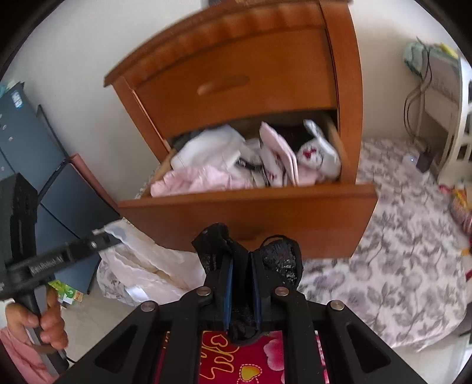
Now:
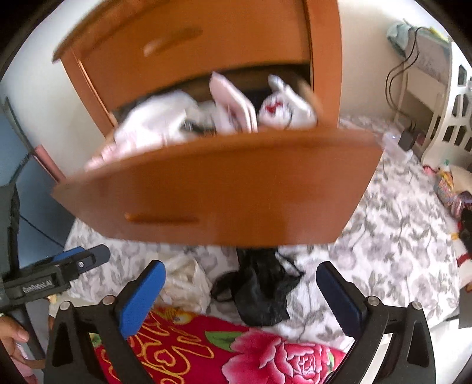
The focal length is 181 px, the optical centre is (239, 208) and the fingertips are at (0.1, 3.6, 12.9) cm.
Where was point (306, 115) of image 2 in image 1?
[333, 159]
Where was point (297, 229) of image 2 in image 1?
[322, 246]
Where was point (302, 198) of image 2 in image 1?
[327, 228]
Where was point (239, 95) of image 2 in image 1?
[284, 144]
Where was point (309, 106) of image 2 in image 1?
[336, 153]
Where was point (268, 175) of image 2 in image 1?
[306, 212]
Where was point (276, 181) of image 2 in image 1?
[311, 217]
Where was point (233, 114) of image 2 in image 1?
[279, 157]
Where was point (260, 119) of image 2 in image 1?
[298, 161]
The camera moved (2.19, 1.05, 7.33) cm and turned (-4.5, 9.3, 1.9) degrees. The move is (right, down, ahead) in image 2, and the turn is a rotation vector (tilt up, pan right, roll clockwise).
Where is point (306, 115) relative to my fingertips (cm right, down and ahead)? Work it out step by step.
Same point in image 1: (333, 159)
Lens distortion: too large to triangulate
Depth by eye ≈ 17.2 cm
Right of the camera ≈ 7.5 cm
Down from the camera ≈ -10.2 cm
Offset = (right, down, depth) - fingertips = (7.5, -10.2, 17.2) - (0.1, 3.6, 12.9) = (7.4, -13.8, 4.3) cm
Is that point where the fingertips would close? no
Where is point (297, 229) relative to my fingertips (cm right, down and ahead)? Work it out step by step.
Same point in image 1: (322, 246)
Lens distortion: small
Without the rotation = (322, 246) rotated by (4.5, -9.3, -1.9) degrees = (289, 228)
Disparity in x = 289 - 297 = -8 px, too small to triangulate
Depth by eye ≈ 16.6 cm
Right of the camera ≈ 5.6 cm
Down from the camera ≈ 2.0 cm
Offset = (right, down, depth) - fingertips = (5.6, 2.0, 16.6) - (0.1, 3.6, 12.9) = (5.5, -1.6, 3.7) cm
Is that point where the fingertips would close? no
